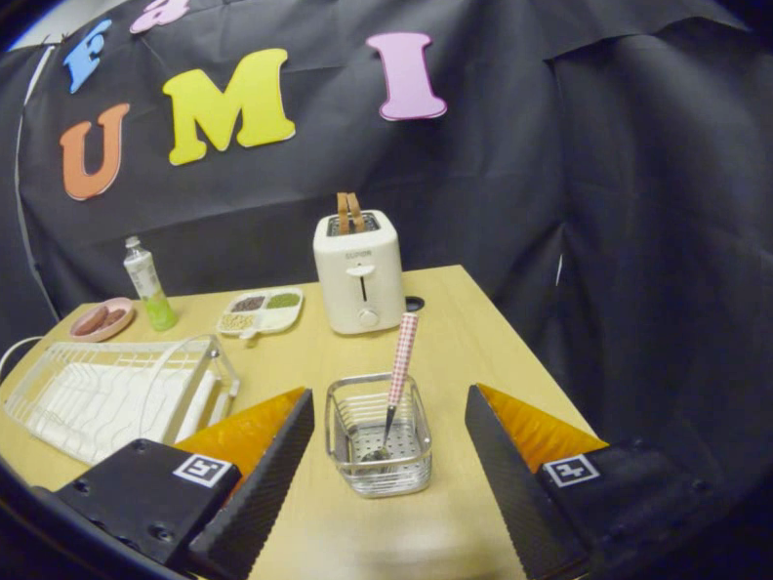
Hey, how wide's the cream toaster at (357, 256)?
11.7 cm
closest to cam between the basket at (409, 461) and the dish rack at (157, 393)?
the basket
